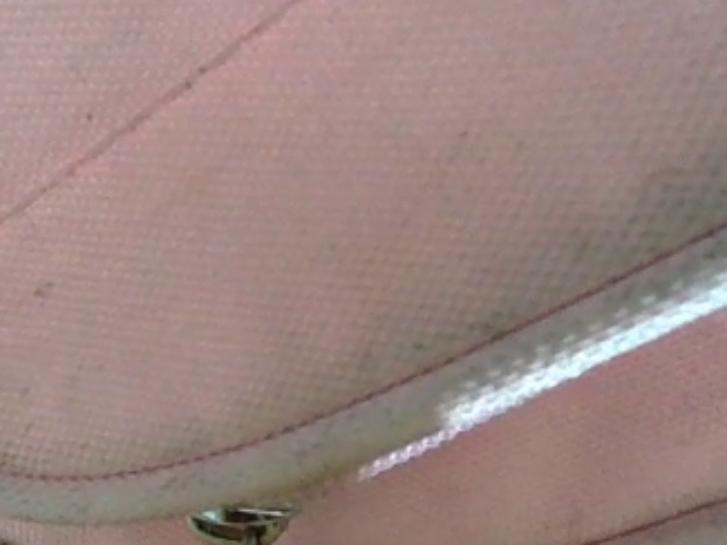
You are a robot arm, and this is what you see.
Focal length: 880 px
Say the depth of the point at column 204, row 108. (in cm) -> That's 10.4 centimetres.
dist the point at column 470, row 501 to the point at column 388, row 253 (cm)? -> Around 4.1 centimetres.
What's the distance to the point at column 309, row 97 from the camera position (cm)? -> The depth is 10.3 centimetres.
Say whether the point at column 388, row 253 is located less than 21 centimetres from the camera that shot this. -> yes
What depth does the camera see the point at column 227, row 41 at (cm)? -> I'd say 10.3 centimetres.
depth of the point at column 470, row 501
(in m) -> Depth: 0.123 metres.
